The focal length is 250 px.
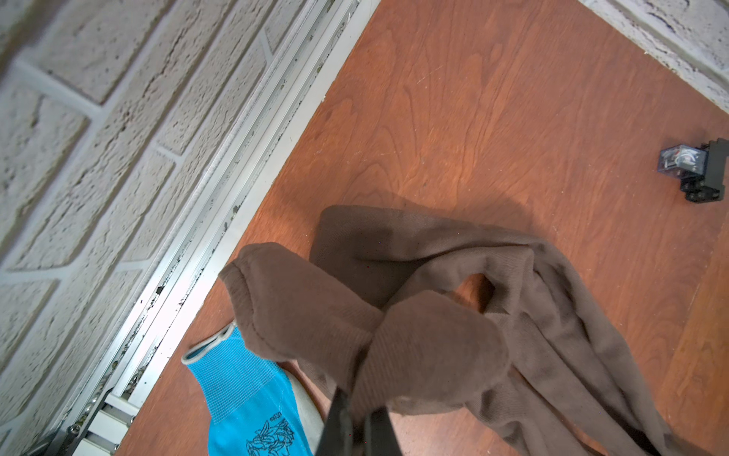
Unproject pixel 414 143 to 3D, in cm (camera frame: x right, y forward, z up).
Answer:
(6.3, 29.6, 9.7)

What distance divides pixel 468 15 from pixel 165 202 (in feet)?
1.32

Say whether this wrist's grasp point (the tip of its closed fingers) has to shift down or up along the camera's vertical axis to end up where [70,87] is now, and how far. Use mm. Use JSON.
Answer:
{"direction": "up", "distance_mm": 127}

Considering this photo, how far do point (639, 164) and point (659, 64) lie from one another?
0.13m

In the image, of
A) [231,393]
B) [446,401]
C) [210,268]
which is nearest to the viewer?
[446,401]

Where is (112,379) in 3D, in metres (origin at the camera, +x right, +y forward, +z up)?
(-0.273, 0.281, -0.151)

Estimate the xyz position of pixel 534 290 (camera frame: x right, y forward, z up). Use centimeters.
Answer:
(19.2, 28.0, -5.9)

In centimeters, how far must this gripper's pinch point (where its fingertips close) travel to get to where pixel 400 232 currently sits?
19.5

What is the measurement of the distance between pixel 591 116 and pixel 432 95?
20.9 centimetres

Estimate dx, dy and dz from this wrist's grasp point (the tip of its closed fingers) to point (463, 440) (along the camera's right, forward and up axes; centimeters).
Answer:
(11.5, 18.7, -16.5)

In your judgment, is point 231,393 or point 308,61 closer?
point 231,393

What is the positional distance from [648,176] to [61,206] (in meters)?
0.59

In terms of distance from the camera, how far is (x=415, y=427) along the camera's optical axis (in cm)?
27.8

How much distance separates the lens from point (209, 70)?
0.23 m

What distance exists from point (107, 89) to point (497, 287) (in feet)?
1.17

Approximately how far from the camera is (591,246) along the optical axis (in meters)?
0.31

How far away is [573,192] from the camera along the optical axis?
314mm

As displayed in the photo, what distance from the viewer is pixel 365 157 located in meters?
0.29

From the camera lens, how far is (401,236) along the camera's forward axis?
0.28 metres

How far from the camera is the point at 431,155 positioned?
29.7 cm

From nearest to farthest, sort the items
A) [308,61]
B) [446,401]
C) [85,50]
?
1. [446,401]
2. [85,50]
3. [308,61]

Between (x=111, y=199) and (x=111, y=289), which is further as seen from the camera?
(x=111, y=289)

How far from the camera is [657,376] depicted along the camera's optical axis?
31.0 centimetres

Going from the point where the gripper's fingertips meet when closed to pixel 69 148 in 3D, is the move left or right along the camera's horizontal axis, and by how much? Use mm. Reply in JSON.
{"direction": "left", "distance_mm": 180}

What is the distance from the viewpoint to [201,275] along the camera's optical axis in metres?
0.28

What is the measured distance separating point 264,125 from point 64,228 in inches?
7.70

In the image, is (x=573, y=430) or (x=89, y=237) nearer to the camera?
(x=89, y=237)
